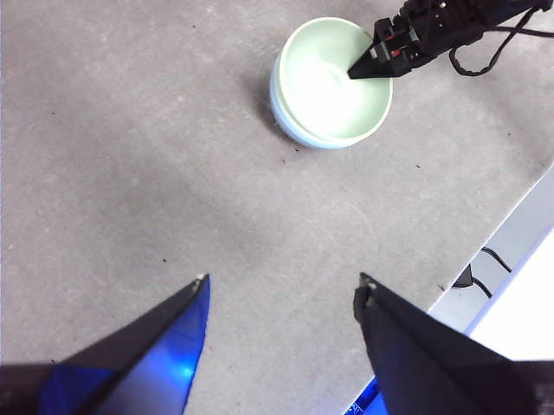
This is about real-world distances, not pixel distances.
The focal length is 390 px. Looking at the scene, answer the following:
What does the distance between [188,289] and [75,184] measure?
0.42 m

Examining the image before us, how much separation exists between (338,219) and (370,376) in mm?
184

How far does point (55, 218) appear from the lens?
0.45 meters

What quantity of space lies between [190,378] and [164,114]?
1.507 feet

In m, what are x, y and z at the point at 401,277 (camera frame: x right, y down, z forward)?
(0.143, 0.084, 0.478)

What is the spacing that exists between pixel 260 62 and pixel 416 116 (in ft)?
0.78

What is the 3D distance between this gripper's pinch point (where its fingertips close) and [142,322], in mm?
50

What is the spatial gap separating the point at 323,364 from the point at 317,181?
22.0 cm

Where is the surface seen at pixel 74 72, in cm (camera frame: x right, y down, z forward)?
(-27.6, -18.1, 52.4)

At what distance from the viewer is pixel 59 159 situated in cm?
48.0

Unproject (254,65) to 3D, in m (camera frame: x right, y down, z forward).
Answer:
(-0.042, -0.205, 0.564)

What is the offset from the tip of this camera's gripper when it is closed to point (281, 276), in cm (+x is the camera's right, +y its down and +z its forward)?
(-0.2, 5.3, 32.9)

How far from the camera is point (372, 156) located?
53.3 centimetres

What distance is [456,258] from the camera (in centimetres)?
49.5

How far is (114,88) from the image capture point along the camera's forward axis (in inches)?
20.59

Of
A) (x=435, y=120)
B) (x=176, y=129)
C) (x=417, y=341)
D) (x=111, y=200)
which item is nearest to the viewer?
(x=417, y=341)

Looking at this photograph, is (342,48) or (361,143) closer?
(342,48)

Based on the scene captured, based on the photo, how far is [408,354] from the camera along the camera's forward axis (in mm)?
92

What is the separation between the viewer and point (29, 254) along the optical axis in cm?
43.7

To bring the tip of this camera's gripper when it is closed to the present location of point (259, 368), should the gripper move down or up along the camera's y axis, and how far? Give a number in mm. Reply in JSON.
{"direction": "down", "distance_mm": 146}

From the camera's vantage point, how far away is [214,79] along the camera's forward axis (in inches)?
21.57

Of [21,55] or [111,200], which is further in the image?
[21,55]

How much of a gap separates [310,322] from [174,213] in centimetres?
20.5

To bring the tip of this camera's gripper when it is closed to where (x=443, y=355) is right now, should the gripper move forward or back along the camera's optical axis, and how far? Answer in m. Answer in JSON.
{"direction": "back", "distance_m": 0.053}

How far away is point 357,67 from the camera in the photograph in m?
0.48

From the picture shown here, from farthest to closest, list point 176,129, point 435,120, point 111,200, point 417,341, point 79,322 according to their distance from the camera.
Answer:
point 435,120 → point 176,129 → point 111,200 → point 79,322 → point 417,341
